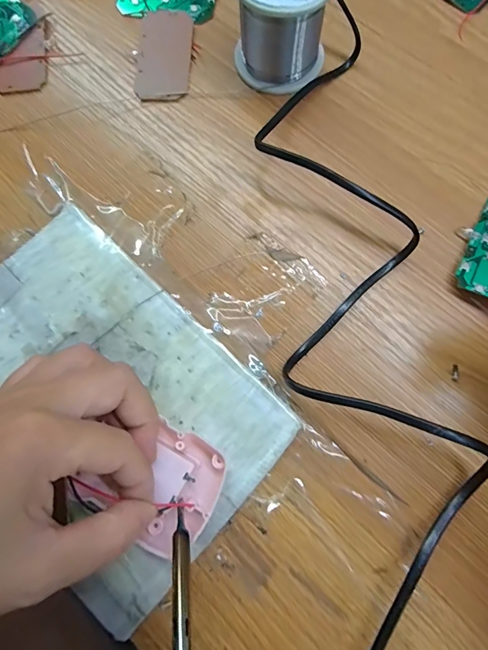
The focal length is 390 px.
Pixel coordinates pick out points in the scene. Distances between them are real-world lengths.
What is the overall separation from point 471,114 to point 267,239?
166 millimetres

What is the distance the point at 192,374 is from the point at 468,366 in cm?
15.8

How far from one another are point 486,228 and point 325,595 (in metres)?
0.23

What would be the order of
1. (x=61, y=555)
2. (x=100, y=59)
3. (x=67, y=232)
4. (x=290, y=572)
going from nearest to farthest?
(x=61, y=555), (x=290, y=572), (x=67, y=232), (x=100, y=59)

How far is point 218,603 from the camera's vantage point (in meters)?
0.21

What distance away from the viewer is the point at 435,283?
0.24 meters

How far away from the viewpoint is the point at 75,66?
277 mm

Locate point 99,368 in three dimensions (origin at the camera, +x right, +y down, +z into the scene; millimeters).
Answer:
(-66, 19, 185)

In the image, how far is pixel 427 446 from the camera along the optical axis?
220 millimetres

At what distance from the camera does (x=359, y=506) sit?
8.57 inches

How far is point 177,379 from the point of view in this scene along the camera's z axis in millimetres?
227

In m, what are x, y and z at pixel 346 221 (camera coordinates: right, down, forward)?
(0.066, -0.067, 0.246)

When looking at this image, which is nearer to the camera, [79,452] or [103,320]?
[79,452]

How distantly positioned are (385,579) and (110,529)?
5.62 inches

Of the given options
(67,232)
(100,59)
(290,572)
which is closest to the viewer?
(290,572)

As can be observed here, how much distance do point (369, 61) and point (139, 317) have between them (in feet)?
0.79

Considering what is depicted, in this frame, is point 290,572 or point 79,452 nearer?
point 79,452

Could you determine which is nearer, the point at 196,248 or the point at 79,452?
the point at 79,452

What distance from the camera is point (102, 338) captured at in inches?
9.15

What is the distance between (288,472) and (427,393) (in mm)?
90

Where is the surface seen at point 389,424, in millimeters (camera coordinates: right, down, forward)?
(81, 54, 223)

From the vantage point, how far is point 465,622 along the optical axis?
0.21 metres

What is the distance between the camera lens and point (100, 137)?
0.861 ft
